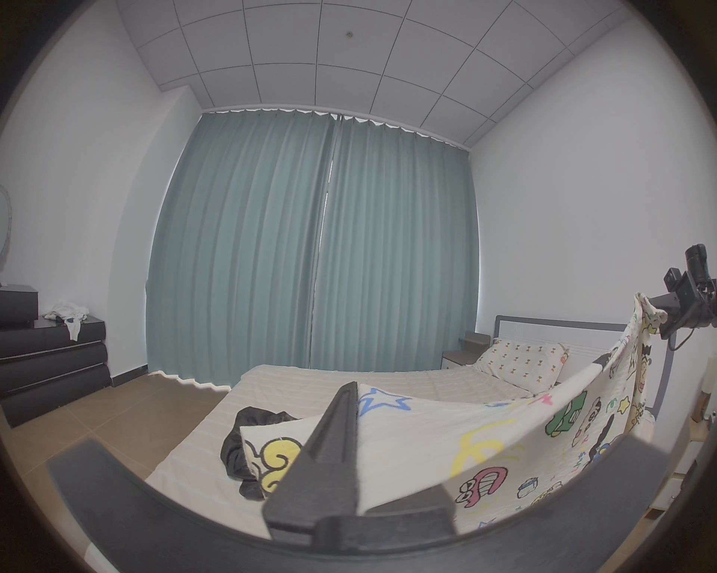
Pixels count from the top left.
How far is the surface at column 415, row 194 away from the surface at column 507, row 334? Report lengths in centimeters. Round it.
Best guess: 159 cm.
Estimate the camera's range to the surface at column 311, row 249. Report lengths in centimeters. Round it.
158 cm.
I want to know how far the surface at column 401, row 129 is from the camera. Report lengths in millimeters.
The camera is 1827 mm from the surface at column 401, row 129.
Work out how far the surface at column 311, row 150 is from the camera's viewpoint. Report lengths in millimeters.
Somewhere near 1621 mm.
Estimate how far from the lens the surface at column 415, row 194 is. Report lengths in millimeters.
1797 mm.
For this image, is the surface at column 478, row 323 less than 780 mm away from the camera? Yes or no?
no
